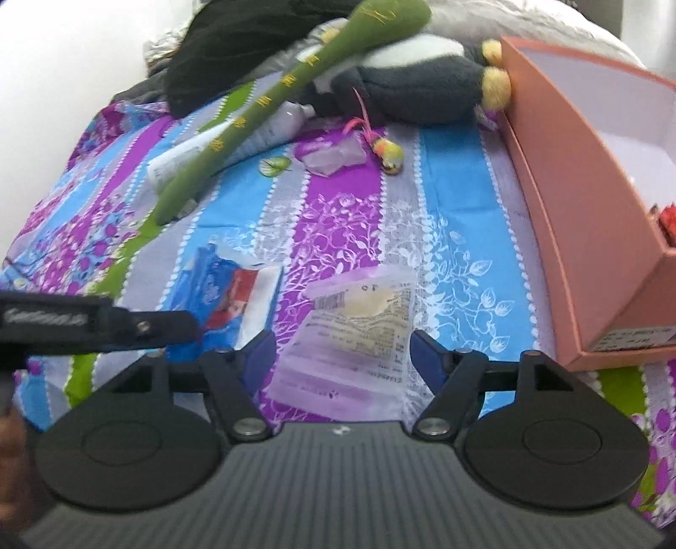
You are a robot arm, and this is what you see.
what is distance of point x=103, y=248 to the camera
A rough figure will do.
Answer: From the look of it, point x=103, y=248 is 32 cm from the camera.
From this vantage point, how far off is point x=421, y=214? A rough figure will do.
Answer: The z-distance from the camera to point x=421, y=214 is 26 cm.
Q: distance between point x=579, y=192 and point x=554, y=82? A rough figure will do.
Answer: Point x=579, y=192 and point x=554, y=82 sit about 26 cm from each other.
